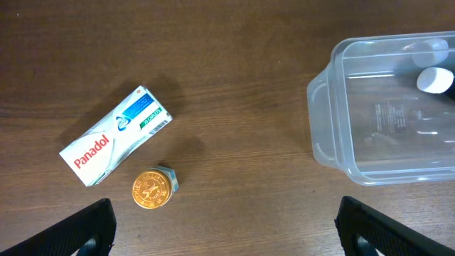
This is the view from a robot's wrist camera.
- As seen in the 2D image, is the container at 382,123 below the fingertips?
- no
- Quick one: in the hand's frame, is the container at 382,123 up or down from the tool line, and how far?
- down: 55 mm
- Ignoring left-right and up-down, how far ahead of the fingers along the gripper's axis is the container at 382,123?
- 206 mm
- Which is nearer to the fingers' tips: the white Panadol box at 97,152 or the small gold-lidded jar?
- the small gold-lidded jar
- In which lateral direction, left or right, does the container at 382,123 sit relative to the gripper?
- right
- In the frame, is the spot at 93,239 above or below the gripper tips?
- below
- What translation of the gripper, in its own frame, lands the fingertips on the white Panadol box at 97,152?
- left: 145 mm, down: 63 mm, forward: 145 mm
